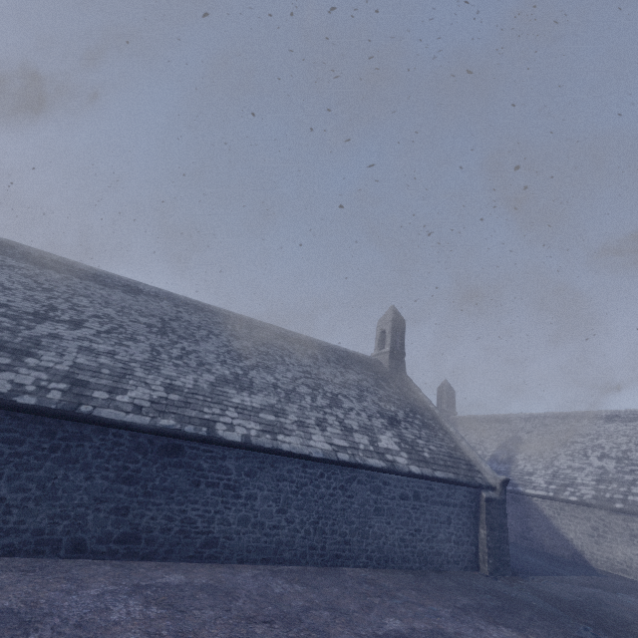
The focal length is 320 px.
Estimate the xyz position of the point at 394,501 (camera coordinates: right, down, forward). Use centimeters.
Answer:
(256, 621, 1084)

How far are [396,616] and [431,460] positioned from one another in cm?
641

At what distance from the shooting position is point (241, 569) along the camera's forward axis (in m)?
7.96

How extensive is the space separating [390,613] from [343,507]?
10.4ft

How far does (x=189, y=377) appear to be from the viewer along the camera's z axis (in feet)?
34.6

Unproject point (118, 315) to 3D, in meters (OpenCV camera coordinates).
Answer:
(-7.63, -0.13, 12.11)

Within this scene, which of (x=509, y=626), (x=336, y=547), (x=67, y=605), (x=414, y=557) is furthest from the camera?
(x=414, y=557)

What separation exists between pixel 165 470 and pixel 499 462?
78.9ft

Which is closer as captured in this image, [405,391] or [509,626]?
[509,626]

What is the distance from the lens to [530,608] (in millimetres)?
8719

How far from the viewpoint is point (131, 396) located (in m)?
8.75

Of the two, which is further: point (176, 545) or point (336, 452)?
point (336, 452)

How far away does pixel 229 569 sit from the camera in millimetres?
7836

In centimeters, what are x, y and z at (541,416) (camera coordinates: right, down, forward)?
(1834, 800, 2627)

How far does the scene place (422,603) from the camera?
779 centimetres

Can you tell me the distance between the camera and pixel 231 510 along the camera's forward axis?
8570 mm

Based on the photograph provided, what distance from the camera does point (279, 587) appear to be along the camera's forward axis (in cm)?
730

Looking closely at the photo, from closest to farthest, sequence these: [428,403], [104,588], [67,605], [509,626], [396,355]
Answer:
[67,605] < [104,588] < [509,626] < [428,403] < [396,355]

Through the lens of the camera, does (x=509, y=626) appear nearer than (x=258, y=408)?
Yes

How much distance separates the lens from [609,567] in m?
15.6

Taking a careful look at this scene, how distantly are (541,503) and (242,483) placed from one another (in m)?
19.4

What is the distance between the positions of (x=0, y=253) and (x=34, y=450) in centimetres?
1006

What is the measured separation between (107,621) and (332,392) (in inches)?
387
